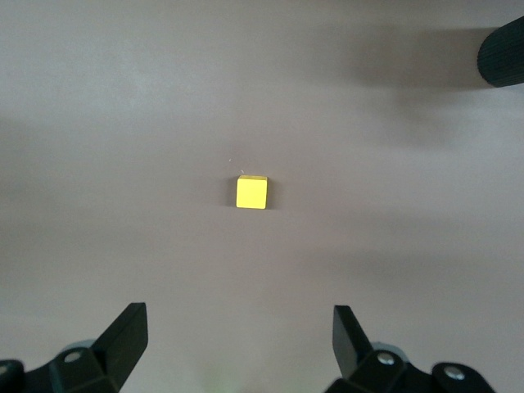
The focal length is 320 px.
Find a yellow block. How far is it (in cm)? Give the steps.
Pixel: (251, 187)
Opposite edges: (251, 207), (252, 176)
Apparent size = sqrt((252 - 251)^2 + (207 - 176)^2) = 31 px
True size ≈ 5.2 cm
Depth = focal length * true size / apparent size = 320 * 5.2 / 31 = 53.7 cm
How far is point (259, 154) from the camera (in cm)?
57.0
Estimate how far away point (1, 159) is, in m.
0.58
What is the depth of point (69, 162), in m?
0.58
